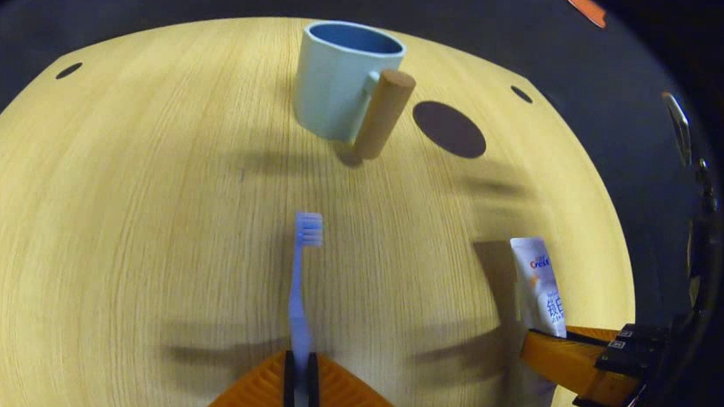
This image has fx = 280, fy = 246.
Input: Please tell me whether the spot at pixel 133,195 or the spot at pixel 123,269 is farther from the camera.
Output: The spot at pixel 133,195
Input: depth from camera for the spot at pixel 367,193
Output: 22.8 centimeters
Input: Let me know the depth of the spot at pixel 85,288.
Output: 11.9 centimeters
